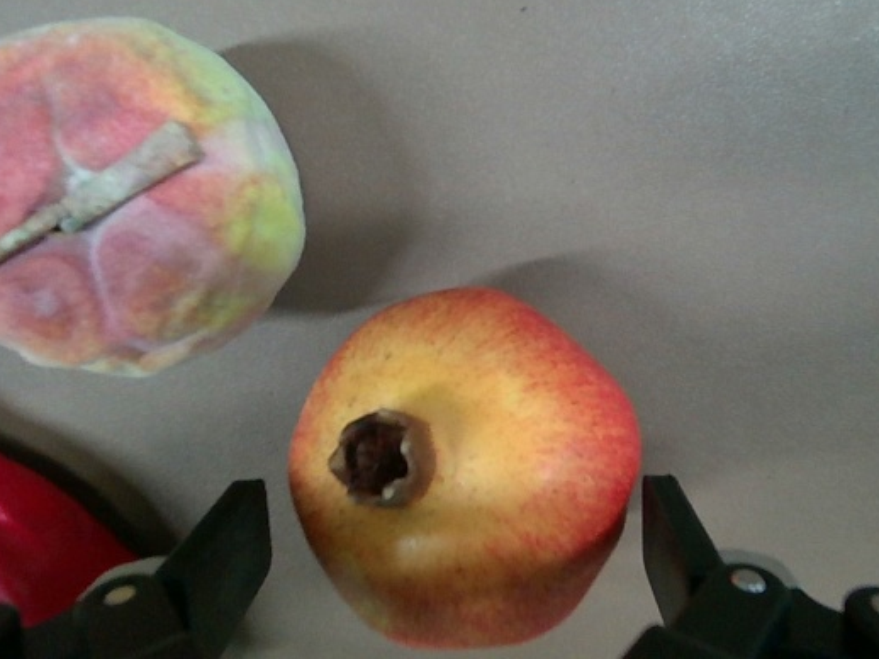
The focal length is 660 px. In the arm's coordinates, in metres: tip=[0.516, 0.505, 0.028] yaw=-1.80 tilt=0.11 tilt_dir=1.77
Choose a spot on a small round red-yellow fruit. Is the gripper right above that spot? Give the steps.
Small round red-yellow fruit: at (465, 464)
Spot straight below the gripper: (456, 493)
Error right in the picture: about 0.008 m
Error up in the picture: about 0.028 m
Picture right, in the arm's axes = (cos(yaw), sin(yaw)) = (cos(-1.80), sin(-1.80)) = (-0.227, -0.974)
Picture up, in the arm's axes = (-sin(yaw), cos(yaw)) = (0.974, -0.227)
Move = error right * picture right + error up * picture up = 0.008 * (-0.227, -0.974) + 0.028 * (0.974, -0.227) = (0.025, -0.014) m
New position = tip + move = (0.516, 0.505) + (0.025, -0.014) = (0.541, 0.491) m
Length of the move = sqrt(0.025^2 + (-0.014)^2) = 0.029 m
Lined up (within 0.02 m)? 0.029 >= 0.02, so no
